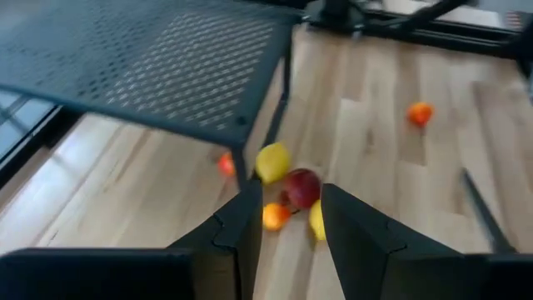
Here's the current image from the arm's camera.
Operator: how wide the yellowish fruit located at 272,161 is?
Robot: Somewhere near 46 millimeters.
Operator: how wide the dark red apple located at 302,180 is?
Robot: Somewhere near 44 millimeters.
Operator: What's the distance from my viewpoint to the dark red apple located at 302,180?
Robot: About 320 millimeters.
